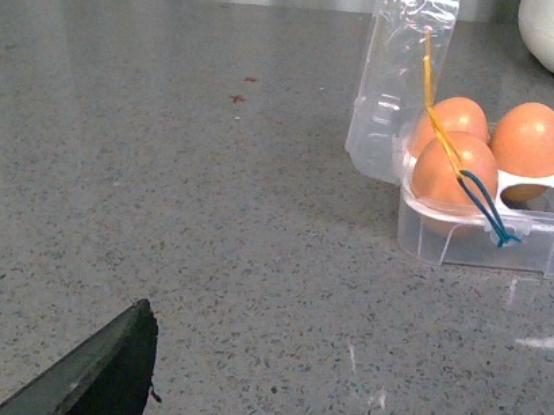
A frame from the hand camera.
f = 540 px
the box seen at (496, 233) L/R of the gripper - right
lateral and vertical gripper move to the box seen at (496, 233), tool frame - 0.066 meters to the right, 0.060 meters down
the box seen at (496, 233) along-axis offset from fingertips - 0.124 meters
